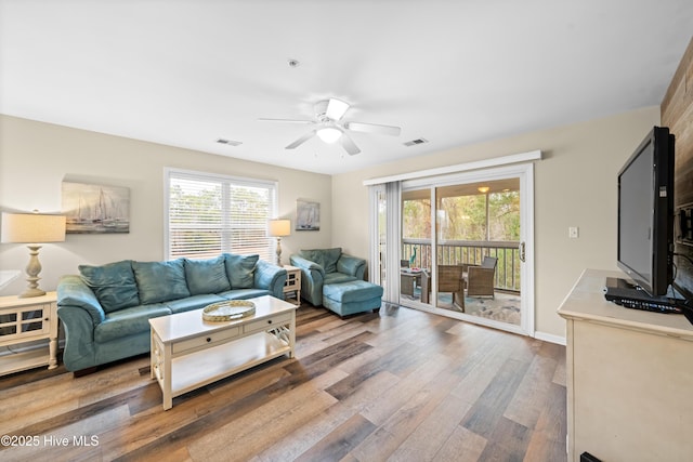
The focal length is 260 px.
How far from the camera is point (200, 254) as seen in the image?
3.90 metres

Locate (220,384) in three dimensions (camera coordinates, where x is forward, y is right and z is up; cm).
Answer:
(216, -104, -126)

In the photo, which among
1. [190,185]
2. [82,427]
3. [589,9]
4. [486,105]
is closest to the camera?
[589,9]

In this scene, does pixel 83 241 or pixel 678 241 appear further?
pixel 83 241

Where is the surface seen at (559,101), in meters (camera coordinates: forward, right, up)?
(2.33, 1.89, 1.15)

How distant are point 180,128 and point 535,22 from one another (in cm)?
328

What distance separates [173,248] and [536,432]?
4.25m

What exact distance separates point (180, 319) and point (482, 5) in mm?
3026

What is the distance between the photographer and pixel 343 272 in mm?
4773

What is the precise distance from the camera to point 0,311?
7.23ft

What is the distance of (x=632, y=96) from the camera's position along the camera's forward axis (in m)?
2.25

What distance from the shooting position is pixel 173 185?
144 inches

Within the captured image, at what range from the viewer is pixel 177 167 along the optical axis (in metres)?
3.63

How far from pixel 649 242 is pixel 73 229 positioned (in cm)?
476

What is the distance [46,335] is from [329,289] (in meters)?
2.92

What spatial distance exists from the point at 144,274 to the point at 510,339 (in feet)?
14.2

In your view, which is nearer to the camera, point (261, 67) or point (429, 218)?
point (261, 67)

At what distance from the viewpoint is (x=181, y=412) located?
1843 mm

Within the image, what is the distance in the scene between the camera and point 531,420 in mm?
1783

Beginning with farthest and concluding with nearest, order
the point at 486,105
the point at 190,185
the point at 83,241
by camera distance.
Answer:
the point at 190,185 > the point at 83,241 > the point at 486,105

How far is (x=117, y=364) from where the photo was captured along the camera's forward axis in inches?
97.5

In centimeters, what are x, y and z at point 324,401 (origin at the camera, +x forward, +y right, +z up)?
(196, -17, -128)

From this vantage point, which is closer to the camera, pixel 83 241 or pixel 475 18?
pixel 475 18
